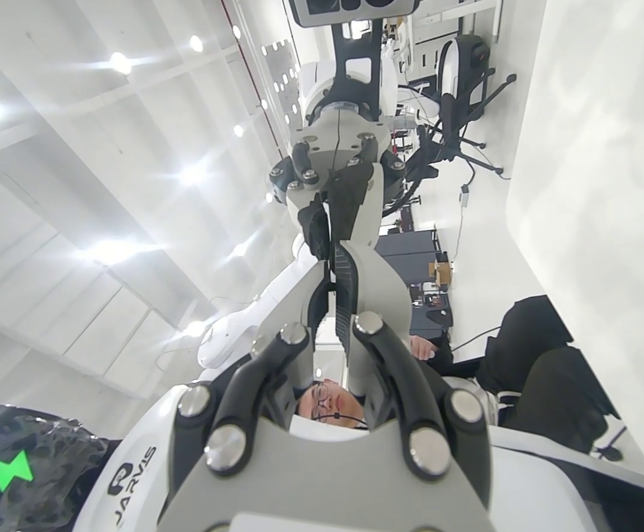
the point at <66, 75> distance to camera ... 3.86 m
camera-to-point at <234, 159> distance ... 5.80 m
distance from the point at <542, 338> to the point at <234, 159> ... 6.21 m
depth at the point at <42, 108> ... 3.67 m
